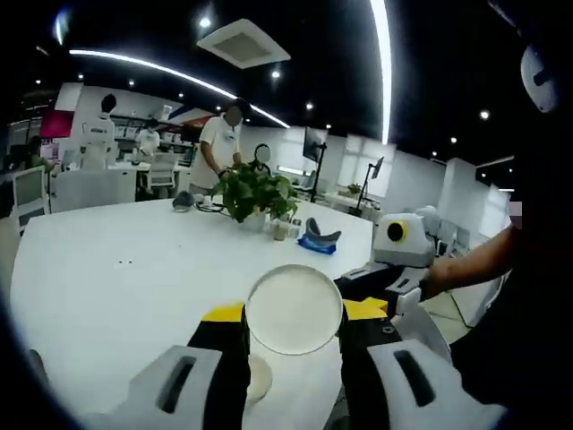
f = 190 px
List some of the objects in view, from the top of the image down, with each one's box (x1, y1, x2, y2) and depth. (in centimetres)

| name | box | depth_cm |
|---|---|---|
| black monitor | [181, 125, 202, 143] | 339.1 |
| black monitor | [304, 127, 322, 162] | 215.1 |
| white office chair | [147, 153, 178, 198] | 244.1 |
| green potted plant | [211, 164, 297, 230] | 74.0 |
| green potted plant | [347, 184, 362, 197] | 427.4 |
| gray curved object | [172, 191, 194, 211] | 89.0 |
| gray curved object | [306, 218, 341, 246] | 82.1 |
| small glass jar | [273, 219, 289, 241] | 85.8 |
| blue wipes packet | [297, 233, 337, 255] | 84.2 |
| white round lid | [245, 264, 343, 355] | 8.8 |

